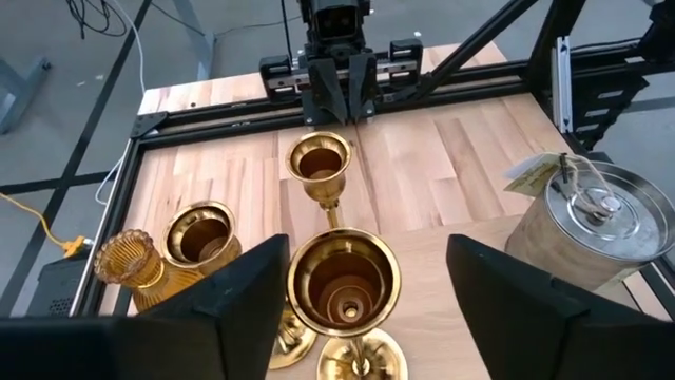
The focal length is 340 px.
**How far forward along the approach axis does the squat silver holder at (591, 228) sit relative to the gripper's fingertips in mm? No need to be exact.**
99

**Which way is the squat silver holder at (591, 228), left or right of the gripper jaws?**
right

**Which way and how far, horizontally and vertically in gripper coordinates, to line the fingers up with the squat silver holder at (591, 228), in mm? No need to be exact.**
right: 149, down: 39

